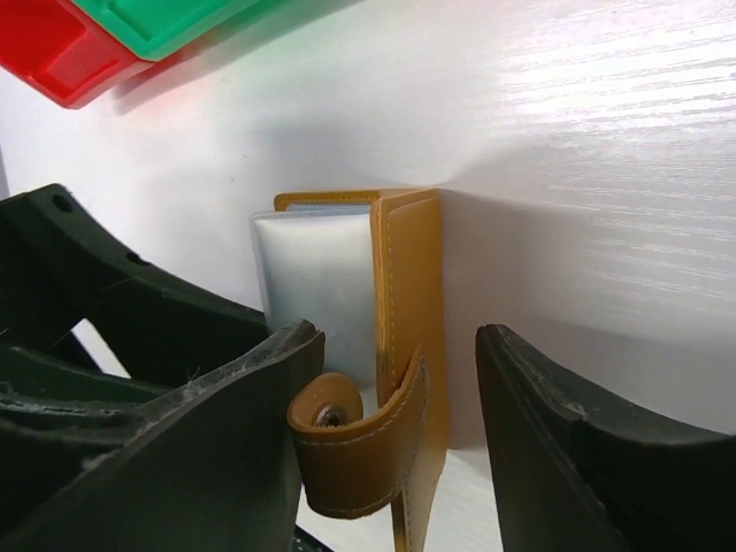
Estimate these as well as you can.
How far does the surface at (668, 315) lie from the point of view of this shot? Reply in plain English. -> 13.0 centimeters from the camera.
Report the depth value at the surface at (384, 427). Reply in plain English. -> It's 11.2 centimeters away.
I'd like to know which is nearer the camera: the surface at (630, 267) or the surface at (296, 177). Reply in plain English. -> Should be the surface at (630, 267).
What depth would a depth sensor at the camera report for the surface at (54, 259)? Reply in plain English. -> 19.0 centimeters, roughly.
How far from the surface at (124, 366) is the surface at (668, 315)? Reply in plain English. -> 19.7 centimeters
